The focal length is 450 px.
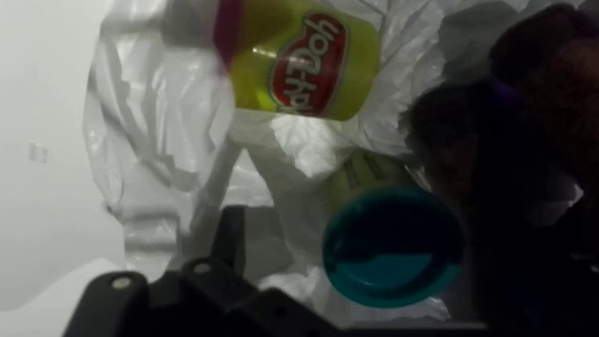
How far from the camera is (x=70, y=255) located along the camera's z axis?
24.2 cm

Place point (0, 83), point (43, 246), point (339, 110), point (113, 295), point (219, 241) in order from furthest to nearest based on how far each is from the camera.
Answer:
point (43, 246) > point (0, 83) > point (339, 110) > point (219, 241) > point (113, 295)

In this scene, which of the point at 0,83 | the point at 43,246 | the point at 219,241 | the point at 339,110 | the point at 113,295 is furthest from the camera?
the point at 43,246

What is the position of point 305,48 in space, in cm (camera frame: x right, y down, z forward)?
(0.2, -3.8, 14.4)

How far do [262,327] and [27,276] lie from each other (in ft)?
0.727

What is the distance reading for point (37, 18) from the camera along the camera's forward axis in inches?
6.93

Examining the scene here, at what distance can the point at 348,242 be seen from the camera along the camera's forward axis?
0.165m

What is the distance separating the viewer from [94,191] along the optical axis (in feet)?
0.720

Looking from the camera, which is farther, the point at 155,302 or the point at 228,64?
the point at 228,64

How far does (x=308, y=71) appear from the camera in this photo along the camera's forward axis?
5.75 inches

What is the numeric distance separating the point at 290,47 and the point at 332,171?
0.234 ft

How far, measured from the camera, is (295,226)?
0.650ft

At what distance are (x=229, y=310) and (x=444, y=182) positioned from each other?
0.398 feet

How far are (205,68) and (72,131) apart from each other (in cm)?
9.9

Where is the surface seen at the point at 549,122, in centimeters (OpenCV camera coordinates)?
(7.8, -1.4, 14.4)

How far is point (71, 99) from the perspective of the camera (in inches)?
7.62

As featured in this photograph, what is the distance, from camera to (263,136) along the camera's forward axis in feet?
0.630

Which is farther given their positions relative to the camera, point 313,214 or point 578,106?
point 313,214

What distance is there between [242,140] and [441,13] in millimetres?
92

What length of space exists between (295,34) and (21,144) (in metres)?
0.146

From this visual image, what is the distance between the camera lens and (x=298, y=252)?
196 millimetres

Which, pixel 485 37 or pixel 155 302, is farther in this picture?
pixel 485 37

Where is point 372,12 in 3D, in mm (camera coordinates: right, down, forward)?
(28, -59, 171)
